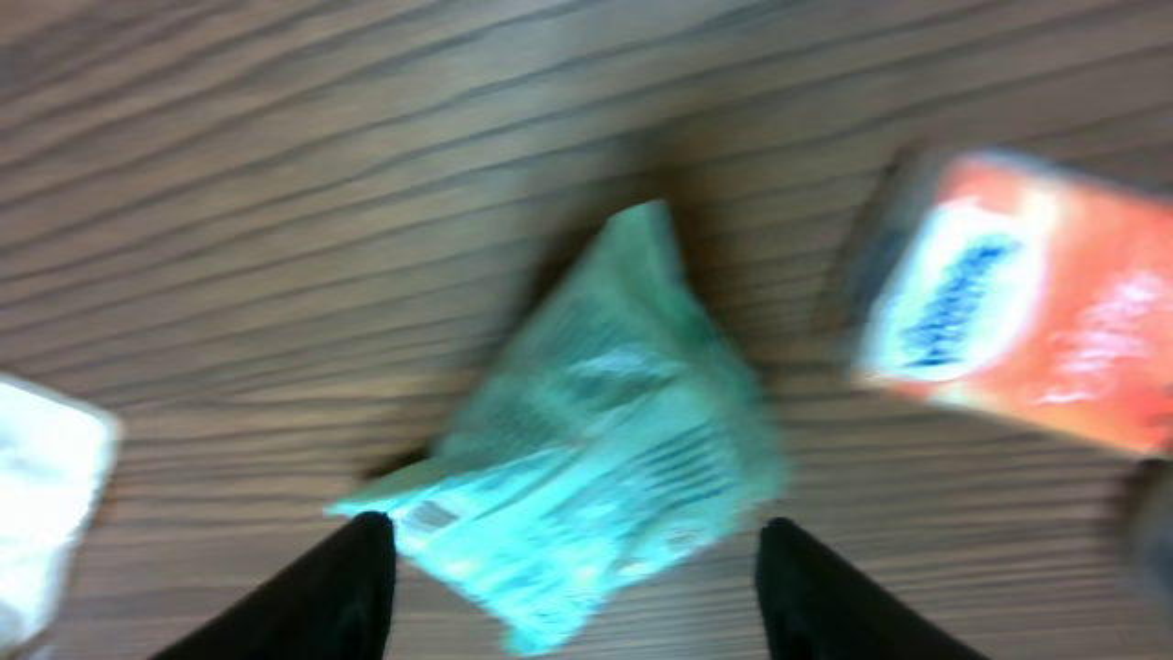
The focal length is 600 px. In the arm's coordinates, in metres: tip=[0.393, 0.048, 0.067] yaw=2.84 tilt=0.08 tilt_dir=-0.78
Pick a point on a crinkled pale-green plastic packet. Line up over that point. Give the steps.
Crinkled pale-green plastic packet: at (605, 464)
Where the gripper would land: (593, 427)
Gap right in the image ≈ 0.003 m
Gap up in the image ≈ -0.009 m
Image right, in the arm's axes = (cos(yaw), sin(yaw)) = (cos(2.84), sin(2.84)) = (-0.955, 0.297)
Image up, in the arm's axes = (-sin(yaw), cos(yaw)) = (-0.297, -0.955)
Move = gap right × image right + gap up × image up = 0.003 × (-0.955, 0.297) + (-0.009) × (-0.297, -0.955) = (0.000, 0.009) m
New position = tip + move = (0.393, 0.048) + (0.000, 0.009) = (0.393, 0.057) m
Distance to move = √(0.000² + 0.009²) = 0.009 m
Lined up to begin with (within 0.02 m)? 0.009 < 0.02, so yes
